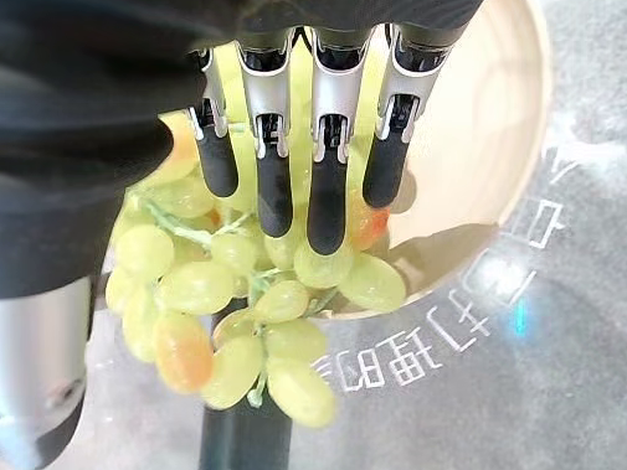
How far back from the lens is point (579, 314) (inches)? 20.1 in
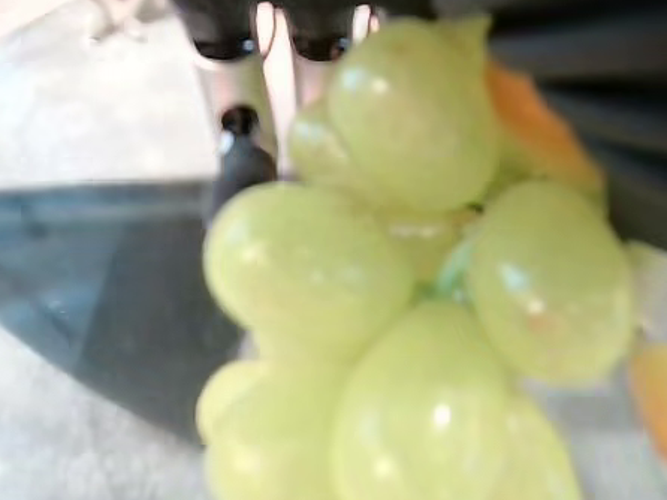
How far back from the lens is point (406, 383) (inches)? 2.9 in
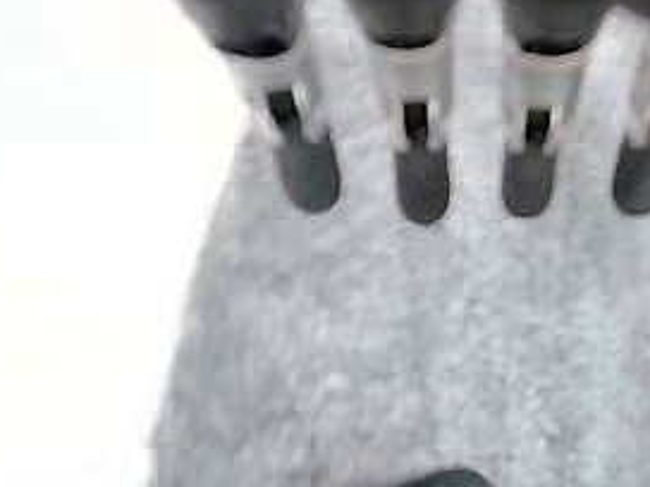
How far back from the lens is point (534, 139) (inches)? 5.9 in
